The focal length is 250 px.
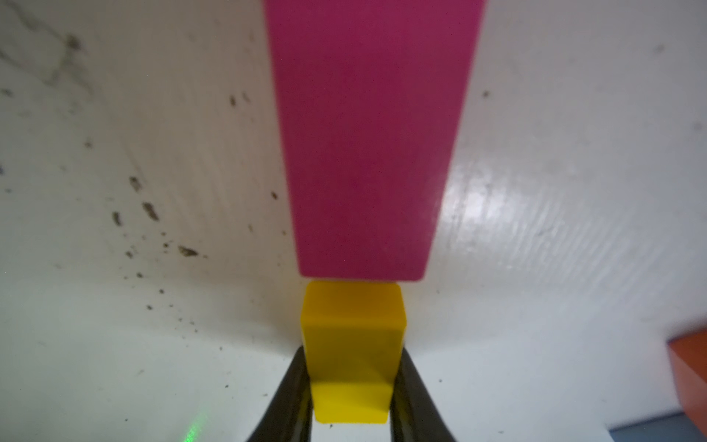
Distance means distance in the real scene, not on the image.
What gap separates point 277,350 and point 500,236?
8.7 centimetres

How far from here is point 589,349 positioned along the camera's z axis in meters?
0.089

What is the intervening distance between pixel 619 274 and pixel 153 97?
0.125m

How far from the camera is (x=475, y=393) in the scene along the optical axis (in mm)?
110

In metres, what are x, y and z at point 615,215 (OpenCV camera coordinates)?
(0.065, -0.001, 0.060)

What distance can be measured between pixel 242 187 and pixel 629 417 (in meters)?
0.193

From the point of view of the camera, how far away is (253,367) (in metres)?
0.104

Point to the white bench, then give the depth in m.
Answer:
[152, 153], 0.056 m

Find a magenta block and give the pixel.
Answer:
(367, 133)

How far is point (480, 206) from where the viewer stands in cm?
6.1

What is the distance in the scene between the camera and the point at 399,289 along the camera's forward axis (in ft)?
0.238

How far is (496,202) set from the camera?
2.37 inches

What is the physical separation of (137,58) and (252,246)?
0.044m

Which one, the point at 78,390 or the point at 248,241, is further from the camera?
the point at 78,390

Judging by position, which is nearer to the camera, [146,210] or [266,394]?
[146,210]

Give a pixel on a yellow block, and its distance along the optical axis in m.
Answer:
(351, 328), 0.066 m

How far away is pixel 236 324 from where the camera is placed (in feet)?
0.292

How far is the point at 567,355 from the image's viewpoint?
0.092m

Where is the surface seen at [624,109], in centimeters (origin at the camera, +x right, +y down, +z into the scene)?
(5.3, -2.0, 4.8)

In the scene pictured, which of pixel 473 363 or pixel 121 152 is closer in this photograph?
pixel 121 152
